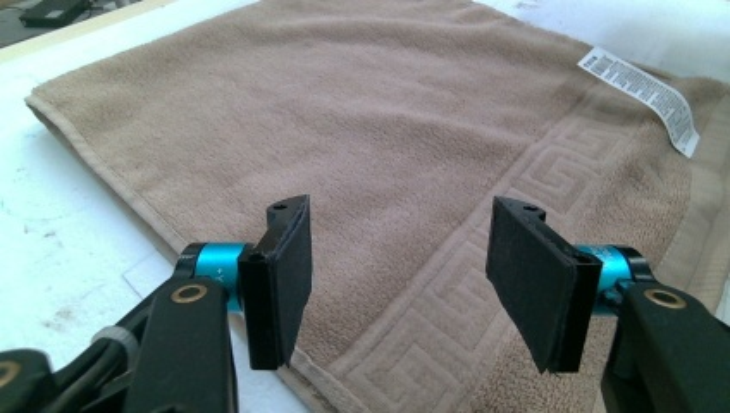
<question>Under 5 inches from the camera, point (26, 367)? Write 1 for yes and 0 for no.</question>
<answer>1</answer>
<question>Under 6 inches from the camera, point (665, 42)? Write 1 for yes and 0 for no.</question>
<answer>0</answer>
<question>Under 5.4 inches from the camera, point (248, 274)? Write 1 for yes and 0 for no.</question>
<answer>1</answer>
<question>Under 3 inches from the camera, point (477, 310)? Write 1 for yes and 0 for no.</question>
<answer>0</answer>
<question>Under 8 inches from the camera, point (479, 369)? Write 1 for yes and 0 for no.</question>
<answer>1</answer>
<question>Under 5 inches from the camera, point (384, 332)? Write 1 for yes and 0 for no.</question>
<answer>0</answer>
